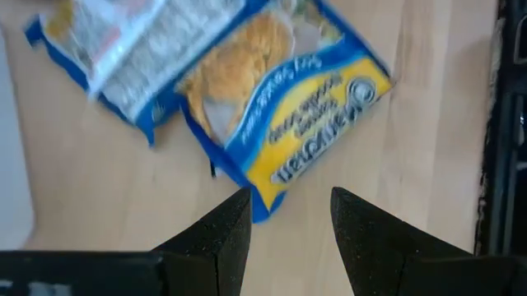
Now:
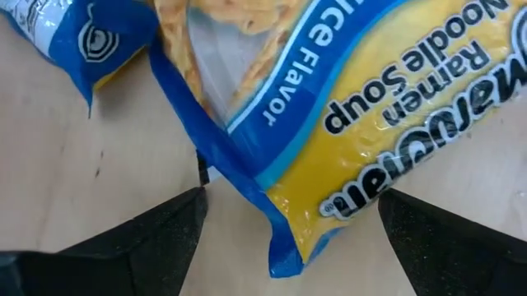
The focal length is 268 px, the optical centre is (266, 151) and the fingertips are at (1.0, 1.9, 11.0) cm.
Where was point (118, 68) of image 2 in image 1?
[164, 124]
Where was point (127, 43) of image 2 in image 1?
[168, 111]
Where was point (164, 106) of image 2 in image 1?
[187, 141]
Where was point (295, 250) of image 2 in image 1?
[262, 202]
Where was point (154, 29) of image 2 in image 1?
[186, 106]
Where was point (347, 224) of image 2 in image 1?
[286, 187]
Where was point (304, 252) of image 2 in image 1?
[267, 205]
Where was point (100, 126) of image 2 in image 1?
[152, 155]
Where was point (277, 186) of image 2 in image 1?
[249, 171]
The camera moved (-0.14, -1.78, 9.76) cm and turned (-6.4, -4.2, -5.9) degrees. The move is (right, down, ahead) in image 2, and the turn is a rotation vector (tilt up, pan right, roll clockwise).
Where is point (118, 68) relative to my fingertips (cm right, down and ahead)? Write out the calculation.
In image 1: (164, 124)
Lens distortion: small
With the camera's turn undone = (164, 124) rotated by (6.4, 4.2, 5.9) degrees = (189, 85)
Disparity in x = 189 − 118 = 71 px
Pixels from centre = 189 − 266 = -77 px
Depth = (focal length × move right − pixels from centre × move ahead) ÷ disparity = (268 × (-0.14) − (-77) × 9.76) ÷ 71 = (-37.52 − (-751.52)) ÷ 71 = 714 ÷ 71 = 10.1 cm
Right of the camera = (x − centre x) × depth ÷ focal length = (118 − 266) × 10.1 ÷ 268 = -5.6 cm
Down from the camera = (y − centre y) × depth ÷ focal length = (68 − 151) × 10.1 ÷ 268 = -3.1 cm
From the fingertips = (right, down, depth) − fingertips = (-5.6, -3.1, 10.1) − (1.0, 1.9, 11.0) = (-6.6, -5.0, -0.9) cm
Between the fingers? no
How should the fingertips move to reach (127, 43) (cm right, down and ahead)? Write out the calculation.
In image 1: (168, 111)
Lens distortion: small
With the camera's turn undone = (168, 111) rotated by (6.4, 4.2, 5.9) degrees = (194, 72)
Disparity in x = 194 − 127 = 67 px
Pixels from centre = 194 − 266 = -72 px
Depth = (focal length × move right − pixels from centre × move ahead) ÷ disparity = (268 × (-0.14) − (-72) × 9.76) ÷ 67 = (-37.52 − (-702.72)) ÷ 67 = 665.2 ÷ 67 = 9.9 cm
Right of the camera = (x − centre x) × depth ÷ focal length = (127 − 266) × 9.9 ÷ 268 = -5.1 cm
Down from the camera = (y − centre y) × depth ÷ focal length = (43 − 151) × 9.9 ÷ 268 = -4.0 cm
From the fingertips = (right, down, depth) − fingertips = (-5.1, -4.0, 9.9) − (1.0, 1.9, 11.0) = (-6.1, -5.9, -1.1) cm
Between the fingers? no
